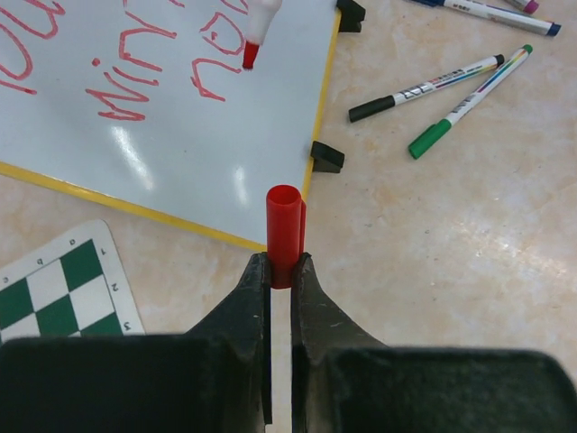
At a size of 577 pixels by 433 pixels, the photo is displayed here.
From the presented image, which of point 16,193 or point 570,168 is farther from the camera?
point 16,193

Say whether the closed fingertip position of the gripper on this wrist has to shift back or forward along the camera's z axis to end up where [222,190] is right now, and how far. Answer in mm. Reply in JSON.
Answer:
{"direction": "forward", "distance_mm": 123}

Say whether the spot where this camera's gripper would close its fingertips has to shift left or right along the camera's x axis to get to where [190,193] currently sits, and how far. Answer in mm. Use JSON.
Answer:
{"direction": "left", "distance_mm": 63}

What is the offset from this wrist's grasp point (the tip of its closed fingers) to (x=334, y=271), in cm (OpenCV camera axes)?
(3.9, 2.5, 16.7)

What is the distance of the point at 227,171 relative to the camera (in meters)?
0.277

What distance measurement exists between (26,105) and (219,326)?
0.197 meters

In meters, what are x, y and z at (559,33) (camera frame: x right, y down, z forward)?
(0.238, -0.160, 0.343)

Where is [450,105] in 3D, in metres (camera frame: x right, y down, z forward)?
(0.141, -0.096, 0.340)

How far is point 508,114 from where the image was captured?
330 millimetres

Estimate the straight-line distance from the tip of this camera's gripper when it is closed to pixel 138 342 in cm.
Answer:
11.6

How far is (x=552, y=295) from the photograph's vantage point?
0.932ft

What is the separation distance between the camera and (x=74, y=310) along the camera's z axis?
342 millimetres

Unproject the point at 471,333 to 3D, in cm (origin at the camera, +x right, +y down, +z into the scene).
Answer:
(13.4, 8.5, 28.6)

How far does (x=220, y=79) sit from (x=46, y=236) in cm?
23.9

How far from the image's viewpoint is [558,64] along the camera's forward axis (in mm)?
335

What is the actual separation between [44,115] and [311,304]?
0.198m

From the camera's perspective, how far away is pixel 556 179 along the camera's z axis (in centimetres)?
30.7

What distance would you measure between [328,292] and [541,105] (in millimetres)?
237

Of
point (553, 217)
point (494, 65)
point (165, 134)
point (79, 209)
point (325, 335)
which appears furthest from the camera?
point (79, 209)

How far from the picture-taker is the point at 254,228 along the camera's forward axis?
285mm

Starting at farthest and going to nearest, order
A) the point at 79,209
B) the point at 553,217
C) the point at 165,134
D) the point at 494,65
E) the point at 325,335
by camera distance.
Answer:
the point at 79,209, the point at 494,65, the point at 553,217, the point at 165,134, the point at 325,335

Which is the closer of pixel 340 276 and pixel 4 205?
pixel 340 276

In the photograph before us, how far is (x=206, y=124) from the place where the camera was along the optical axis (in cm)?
27.0

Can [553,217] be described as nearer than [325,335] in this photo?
No

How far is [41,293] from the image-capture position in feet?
1.158

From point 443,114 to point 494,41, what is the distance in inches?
3.43

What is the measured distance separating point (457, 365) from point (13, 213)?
1.505 ft
